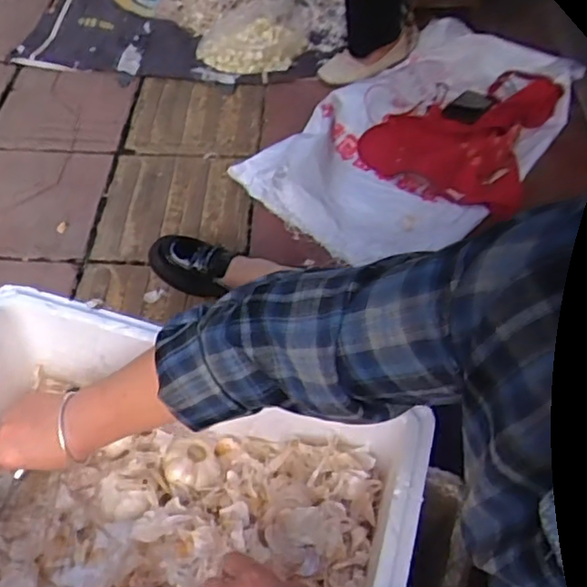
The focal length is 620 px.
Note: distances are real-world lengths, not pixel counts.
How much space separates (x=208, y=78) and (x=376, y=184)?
1.737ft

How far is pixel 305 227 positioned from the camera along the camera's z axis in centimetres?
122.4

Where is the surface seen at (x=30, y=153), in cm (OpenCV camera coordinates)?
(-56.9, -30.4, 133.5)

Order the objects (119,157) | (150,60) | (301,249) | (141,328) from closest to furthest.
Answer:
(141,328), (301,249), (119,157), (150,60)

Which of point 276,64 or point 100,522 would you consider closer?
point 100,522

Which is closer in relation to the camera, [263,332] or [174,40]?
[263,332]

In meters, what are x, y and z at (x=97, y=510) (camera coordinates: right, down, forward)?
(-0.195, 0.216, 0.616)

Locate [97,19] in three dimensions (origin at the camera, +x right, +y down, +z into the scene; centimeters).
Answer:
(-52.2, -73.1, 164.5)

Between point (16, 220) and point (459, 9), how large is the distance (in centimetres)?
126.1

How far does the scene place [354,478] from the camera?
22.13 inches

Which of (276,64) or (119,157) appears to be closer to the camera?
(119,157)

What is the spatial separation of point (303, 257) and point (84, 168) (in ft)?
1.734

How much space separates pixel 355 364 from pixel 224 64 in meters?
1.316

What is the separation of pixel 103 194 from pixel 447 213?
2.336 ft

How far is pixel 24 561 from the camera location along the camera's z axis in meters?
0.571

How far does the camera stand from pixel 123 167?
52.03 inches

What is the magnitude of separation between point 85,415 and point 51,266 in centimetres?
70.7

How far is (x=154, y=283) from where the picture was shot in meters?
1.118

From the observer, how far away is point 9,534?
589mm

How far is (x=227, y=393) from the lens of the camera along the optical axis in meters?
0.470

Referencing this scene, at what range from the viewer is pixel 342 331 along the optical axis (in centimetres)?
37.8

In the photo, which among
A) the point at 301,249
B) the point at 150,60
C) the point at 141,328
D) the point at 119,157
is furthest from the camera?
the point at 150,60

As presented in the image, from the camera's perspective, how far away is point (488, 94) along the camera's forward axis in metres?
1.529
